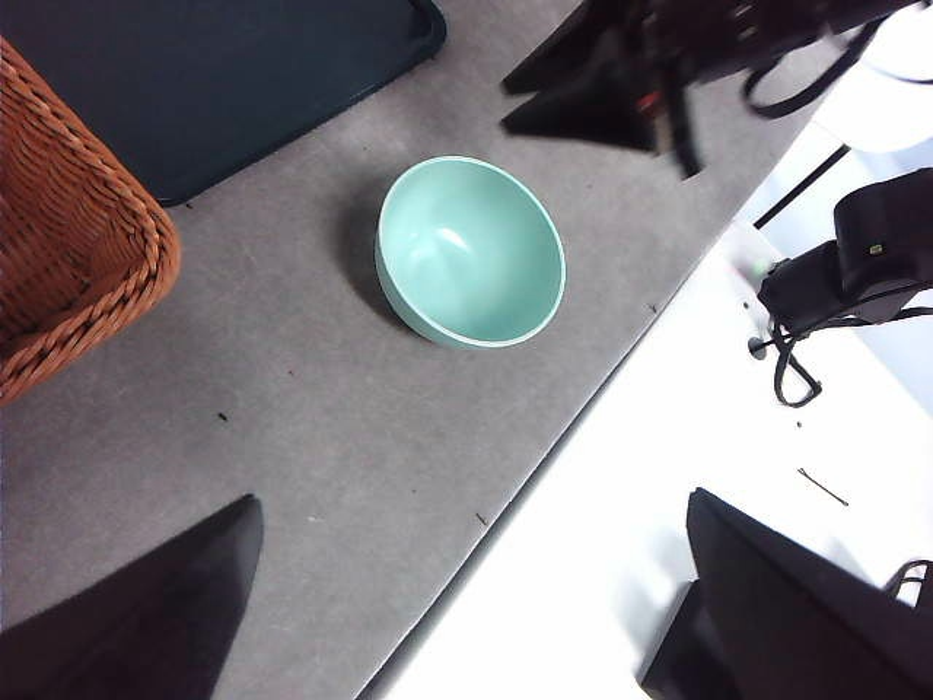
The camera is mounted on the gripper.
(1) Give the straight-line distance between the bowl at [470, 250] and the tool tip.
Solution: approx 337 millimeters
(2) Compute the x-y correction (gripper frame, no approach) needed to point the gripper at the tray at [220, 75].
Solution: Slide 157 millimeters left and 86 millimeters up.
(3) Would moving the gripper 500 millimeters in its pointing direction leave it still before the tray? Yes or no?
Solution: no
